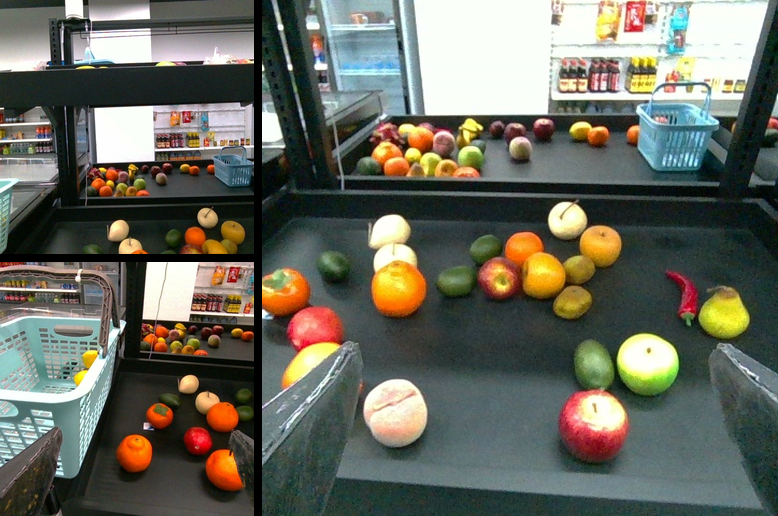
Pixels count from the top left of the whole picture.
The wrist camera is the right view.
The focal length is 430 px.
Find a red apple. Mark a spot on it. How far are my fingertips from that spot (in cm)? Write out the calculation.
Where the fingertips would meet: pixel (531, 359), depth: about 10.0 cm
Red apple: pixel (593, 425), depth: about 48.9 cm
Forward = object depth - fingertip depth = 48.9 - 10.0 = 38.9 cm
Right of the fingertips: about 10.2 cm
Down from the fingertips: about 16.3 cm
Total distance = sqrt(forward^2 + right^2 + down^2) = sqrt(38.9^2 + 10.2^2 + 16.3^2) = 43.4 cm
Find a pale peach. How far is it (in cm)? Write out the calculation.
Pixel: (395, 411)
Opposite edges: (381, 384), (410, 442)
Size in pixels = sqrt((410 - 381)^2 + (442 - 384)^2) = 65 px
Actual size: about 7.9 cm
Distance = focal length * actual size / size in pixels = 430 * 7.9 / 65 = 52.3 cm
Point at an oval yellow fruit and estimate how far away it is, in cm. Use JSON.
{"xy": [543, 274], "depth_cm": 78.9}
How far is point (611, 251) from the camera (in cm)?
88.6
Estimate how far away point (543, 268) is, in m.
0.795
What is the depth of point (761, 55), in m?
0.896
